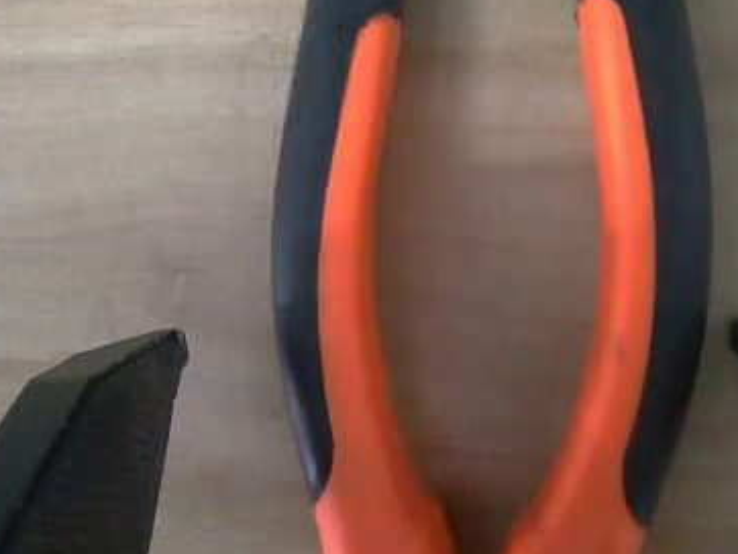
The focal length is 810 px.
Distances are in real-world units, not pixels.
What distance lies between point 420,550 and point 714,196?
0.193 feet

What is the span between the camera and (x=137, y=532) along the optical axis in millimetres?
87

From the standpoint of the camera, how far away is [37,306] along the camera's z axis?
125 mm

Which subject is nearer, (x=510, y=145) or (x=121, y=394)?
(x=121, y=394)

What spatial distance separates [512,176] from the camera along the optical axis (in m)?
0.11

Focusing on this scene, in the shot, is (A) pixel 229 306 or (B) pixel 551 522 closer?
(B) pixel 551 522

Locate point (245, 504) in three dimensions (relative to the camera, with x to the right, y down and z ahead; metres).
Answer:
(-0.018, 0.033, 0.118)

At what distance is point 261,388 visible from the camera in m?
0.12

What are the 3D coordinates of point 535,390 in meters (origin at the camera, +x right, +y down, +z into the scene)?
(0.022, 0.015, 0.108)

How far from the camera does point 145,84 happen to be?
120 millimetres

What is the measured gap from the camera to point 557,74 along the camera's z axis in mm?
108

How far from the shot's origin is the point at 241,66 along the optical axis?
117mm

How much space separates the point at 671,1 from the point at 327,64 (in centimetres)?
4.2

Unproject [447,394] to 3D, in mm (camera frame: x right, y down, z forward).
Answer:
(11, 16, 110)

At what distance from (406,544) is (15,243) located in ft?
0.25

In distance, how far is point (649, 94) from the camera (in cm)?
9.3

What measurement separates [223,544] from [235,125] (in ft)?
0.20

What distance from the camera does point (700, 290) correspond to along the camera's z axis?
9.2 cm

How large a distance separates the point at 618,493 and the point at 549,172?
0.139 ft

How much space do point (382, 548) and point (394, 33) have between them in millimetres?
63

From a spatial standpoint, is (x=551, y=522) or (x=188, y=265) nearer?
(x=551, y=522)
